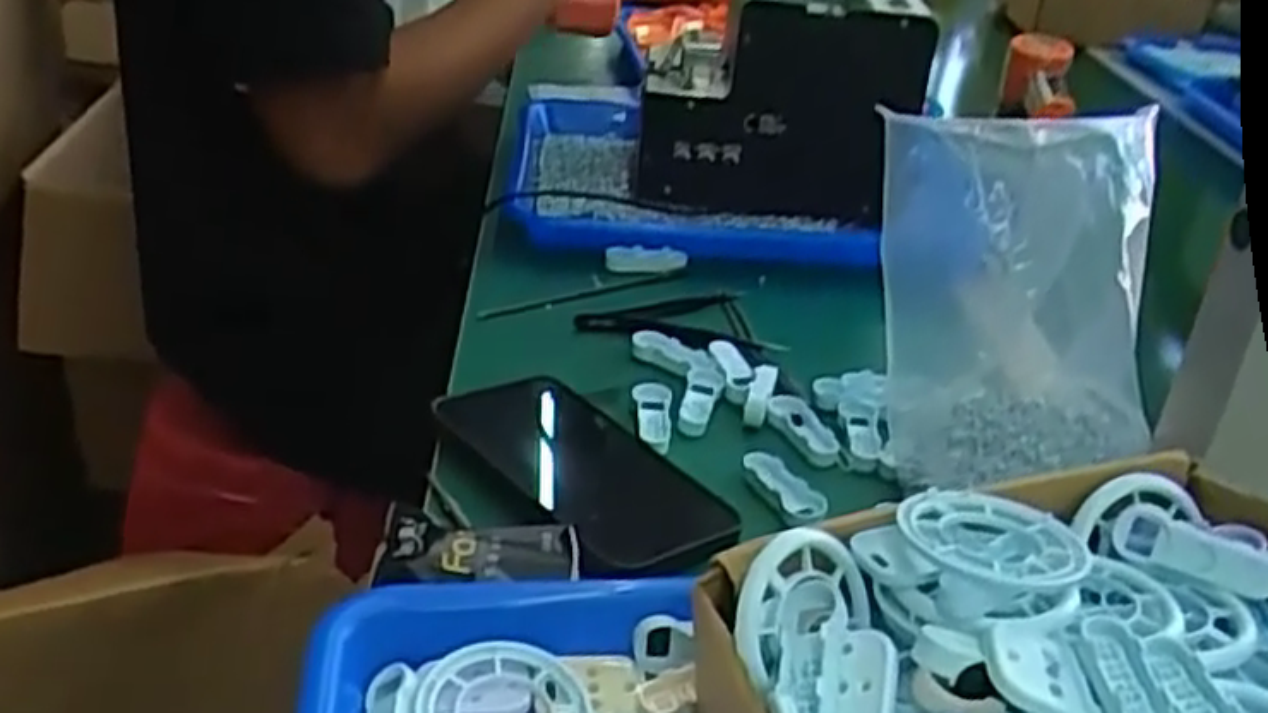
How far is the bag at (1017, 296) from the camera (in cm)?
50.4
